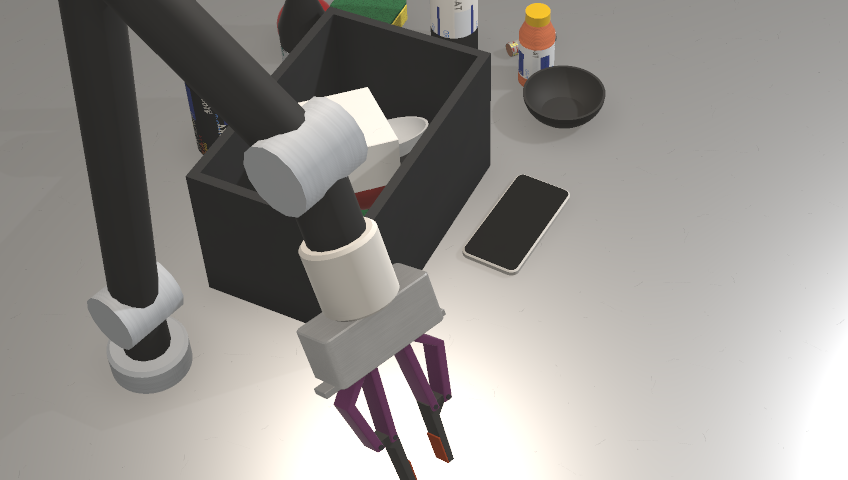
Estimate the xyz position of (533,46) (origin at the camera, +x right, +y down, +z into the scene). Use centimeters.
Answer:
(13.1, -23.2, 169.9)

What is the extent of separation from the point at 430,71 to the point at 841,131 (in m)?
0.502

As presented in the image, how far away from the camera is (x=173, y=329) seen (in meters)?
1.460

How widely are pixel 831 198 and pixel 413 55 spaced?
501mm

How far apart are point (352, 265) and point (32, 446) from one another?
505 mm

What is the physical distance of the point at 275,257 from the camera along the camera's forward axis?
4.745ft

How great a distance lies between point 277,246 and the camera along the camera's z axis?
143.1cm

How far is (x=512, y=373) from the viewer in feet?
4.765

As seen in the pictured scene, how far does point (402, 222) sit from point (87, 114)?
0.394 metres

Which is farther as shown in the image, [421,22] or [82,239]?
[421,22]

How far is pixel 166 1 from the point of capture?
3.364 feet

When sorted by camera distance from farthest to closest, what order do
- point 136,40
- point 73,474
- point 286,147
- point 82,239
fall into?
point 136,40 > point 82,239 > point 73,474 > point 286,147

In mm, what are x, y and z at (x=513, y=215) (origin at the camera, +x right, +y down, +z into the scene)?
(101, -28, 1593)

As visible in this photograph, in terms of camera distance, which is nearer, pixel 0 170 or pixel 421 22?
pixel 0 170

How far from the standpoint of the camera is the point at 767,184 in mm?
1626

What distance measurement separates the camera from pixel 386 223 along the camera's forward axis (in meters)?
1.406

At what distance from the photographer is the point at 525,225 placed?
158.2cm
